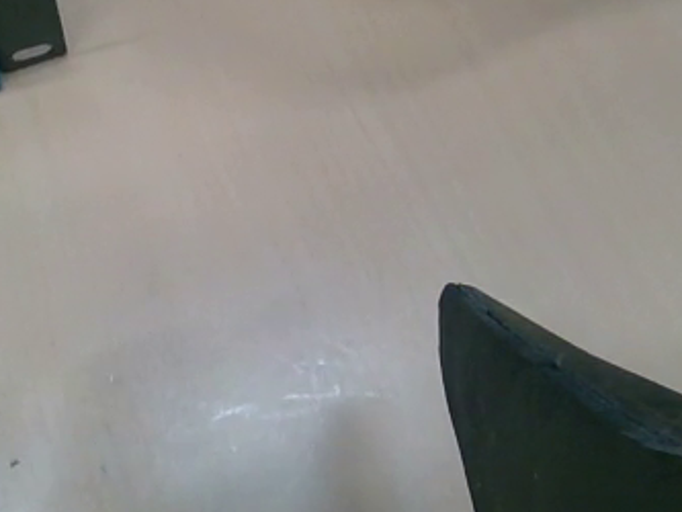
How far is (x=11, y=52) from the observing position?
214 millimetres

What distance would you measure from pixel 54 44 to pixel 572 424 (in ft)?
0.591

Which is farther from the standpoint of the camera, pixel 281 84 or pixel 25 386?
pixel 281 84

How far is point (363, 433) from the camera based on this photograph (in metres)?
0.205

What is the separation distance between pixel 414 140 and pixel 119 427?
11.4 centimetres

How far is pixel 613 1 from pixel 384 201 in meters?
0.107

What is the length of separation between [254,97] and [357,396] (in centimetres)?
8.9

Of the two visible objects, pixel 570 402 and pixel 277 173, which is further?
pixel 277 173

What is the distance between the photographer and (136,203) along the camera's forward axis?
8.47 inches

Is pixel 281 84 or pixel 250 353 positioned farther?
pixel 281 84

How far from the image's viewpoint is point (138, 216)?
0.214 metres

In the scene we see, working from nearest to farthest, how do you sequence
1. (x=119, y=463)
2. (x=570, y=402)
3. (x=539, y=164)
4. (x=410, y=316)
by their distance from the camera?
(x=570, y=402) → (x=119, y=463) → (x=410, y=316) → (x=539, y=164)

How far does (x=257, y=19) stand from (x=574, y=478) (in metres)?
0.181

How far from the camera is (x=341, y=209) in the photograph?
8.86 inches

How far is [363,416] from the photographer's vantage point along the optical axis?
0.207 meters

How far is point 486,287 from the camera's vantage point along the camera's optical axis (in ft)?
0.737

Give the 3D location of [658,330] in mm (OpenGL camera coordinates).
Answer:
(83, -19, -229)

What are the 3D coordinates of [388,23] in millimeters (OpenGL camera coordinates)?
(14, 72, -249)

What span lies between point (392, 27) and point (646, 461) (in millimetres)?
190

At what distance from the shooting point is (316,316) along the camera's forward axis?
0.700ft

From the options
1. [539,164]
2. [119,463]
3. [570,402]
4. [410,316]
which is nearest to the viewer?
[570,402]

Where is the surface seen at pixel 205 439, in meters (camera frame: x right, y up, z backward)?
(-0.033, -0.045, -0.198)

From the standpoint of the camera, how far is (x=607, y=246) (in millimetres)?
235
